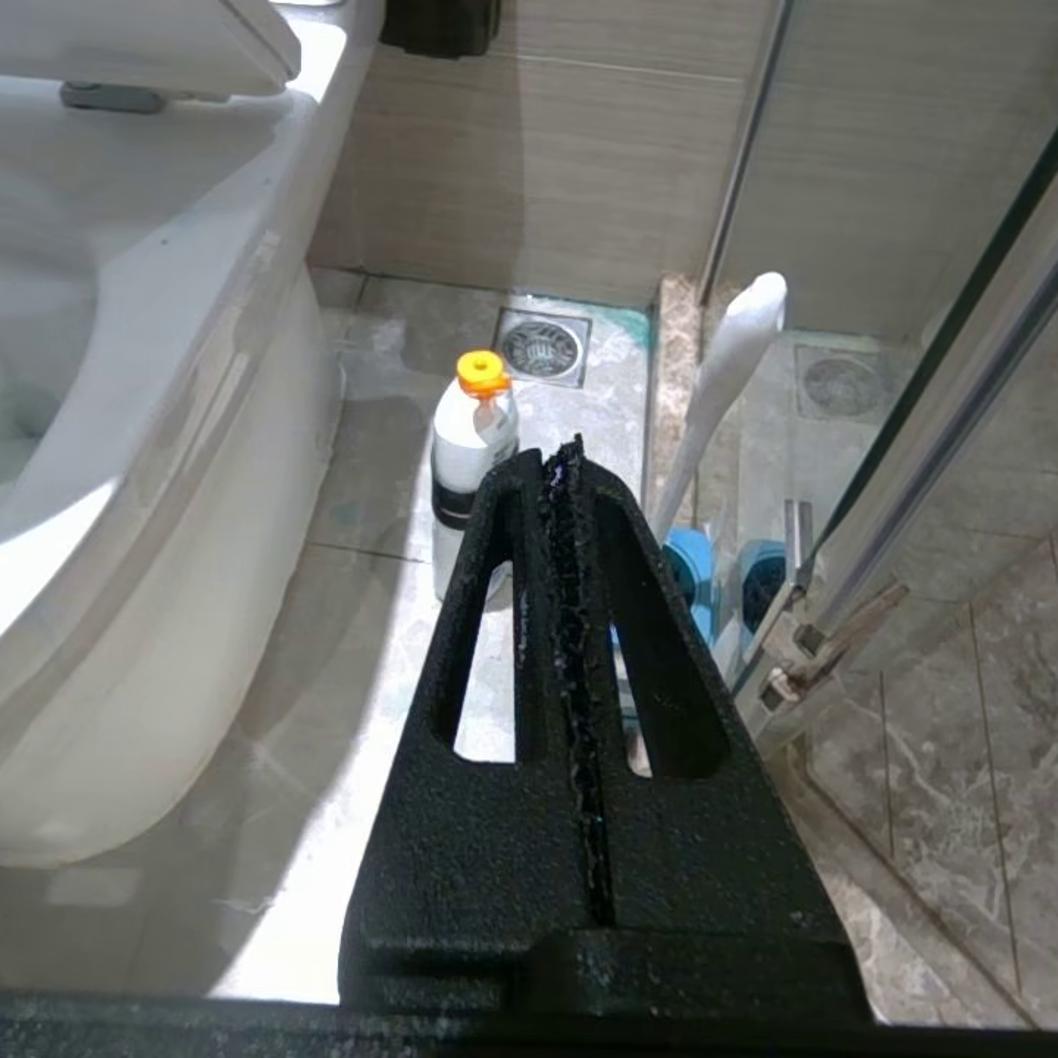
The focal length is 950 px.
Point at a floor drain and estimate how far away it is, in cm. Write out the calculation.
Location: (542, 343)
Opposite edges: (497, 340), (583, 353)
Apparent size = √((583 - 497)² + (353 - 340)²) = 87 px
Physical size ≈ 9.1 cm
Depth = focal length · physical size / apparent size = 950 · 9.1 / 87 = 99.4 cm
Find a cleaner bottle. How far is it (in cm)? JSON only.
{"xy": [476, 416], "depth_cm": 63.6}
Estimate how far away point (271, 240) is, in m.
0.508
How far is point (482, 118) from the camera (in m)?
0.871
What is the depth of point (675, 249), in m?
0.950
